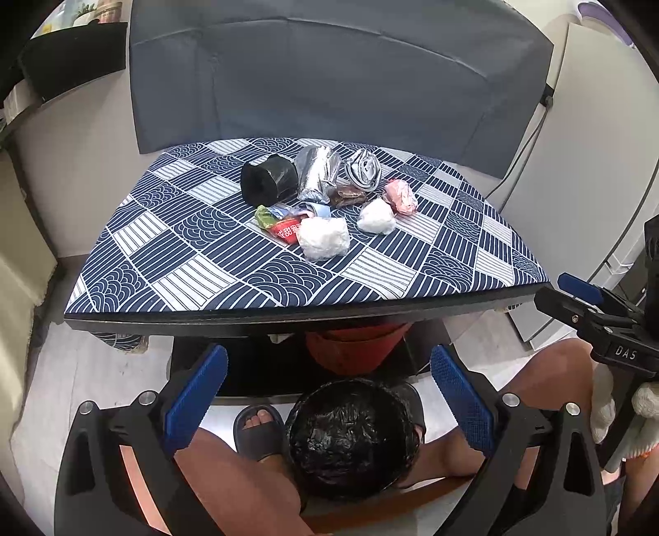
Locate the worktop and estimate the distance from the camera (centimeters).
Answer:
(198, 264), 26.6 centimeters

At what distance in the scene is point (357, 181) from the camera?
0.380 metres

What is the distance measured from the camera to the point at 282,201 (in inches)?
14.71

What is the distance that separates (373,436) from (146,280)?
549 millimetres

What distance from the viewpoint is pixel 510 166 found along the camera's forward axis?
687mm

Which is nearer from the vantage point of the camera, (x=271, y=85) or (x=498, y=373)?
(x=271, y=85)

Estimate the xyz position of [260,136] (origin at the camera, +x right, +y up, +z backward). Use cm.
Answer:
(-17.0, 33.5, -53.1)

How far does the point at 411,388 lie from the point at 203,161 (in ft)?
2.388

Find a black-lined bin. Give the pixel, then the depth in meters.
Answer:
[350,437], 0.496 meters

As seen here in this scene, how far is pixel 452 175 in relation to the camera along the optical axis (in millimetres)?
597

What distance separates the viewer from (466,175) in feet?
2.312

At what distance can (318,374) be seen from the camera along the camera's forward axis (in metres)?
0.560

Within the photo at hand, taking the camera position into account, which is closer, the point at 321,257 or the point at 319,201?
the point at 321,257

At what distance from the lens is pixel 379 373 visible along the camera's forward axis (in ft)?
1.908

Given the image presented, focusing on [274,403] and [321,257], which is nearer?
[321,257]

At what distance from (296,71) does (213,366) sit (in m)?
0.587

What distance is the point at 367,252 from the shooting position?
0.325 m

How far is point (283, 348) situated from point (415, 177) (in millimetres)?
505

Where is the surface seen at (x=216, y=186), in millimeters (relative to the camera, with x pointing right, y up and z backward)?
(-194, 152, -385)
